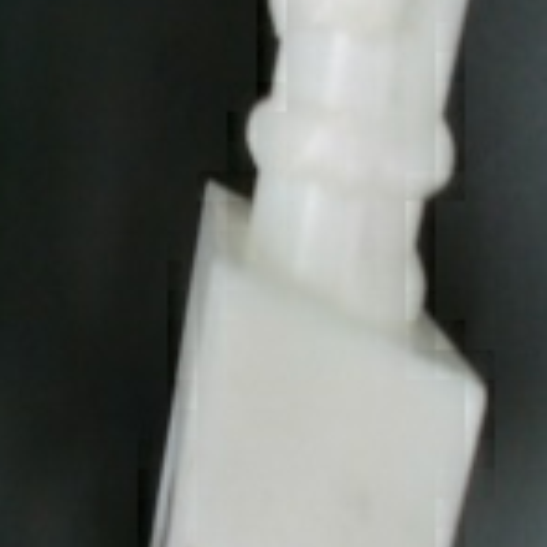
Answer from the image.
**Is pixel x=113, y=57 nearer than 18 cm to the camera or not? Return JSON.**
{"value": true}

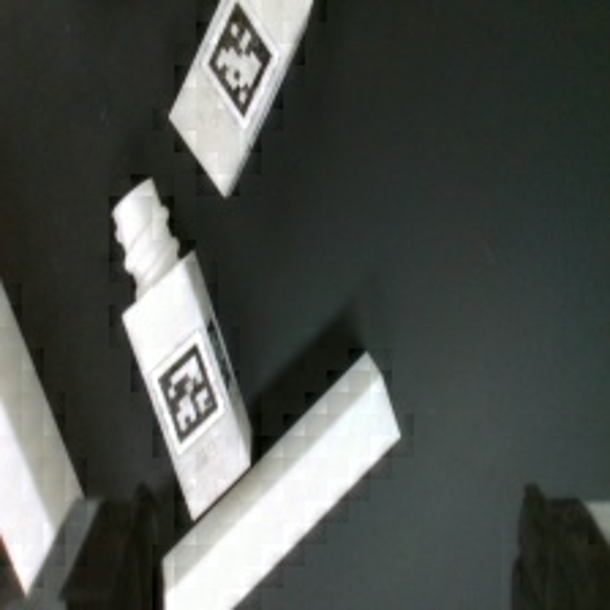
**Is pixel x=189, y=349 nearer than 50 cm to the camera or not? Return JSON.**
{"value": true}

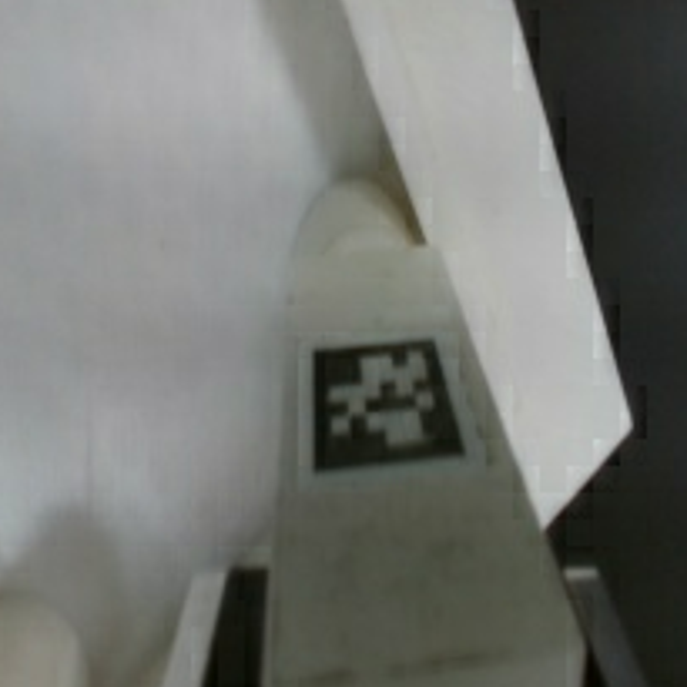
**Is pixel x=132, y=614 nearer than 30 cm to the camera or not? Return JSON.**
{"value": true}

